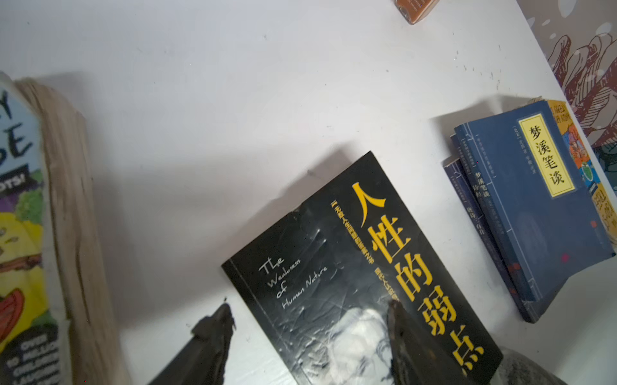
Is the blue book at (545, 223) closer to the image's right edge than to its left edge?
yes
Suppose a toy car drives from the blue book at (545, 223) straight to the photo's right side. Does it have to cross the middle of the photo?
no
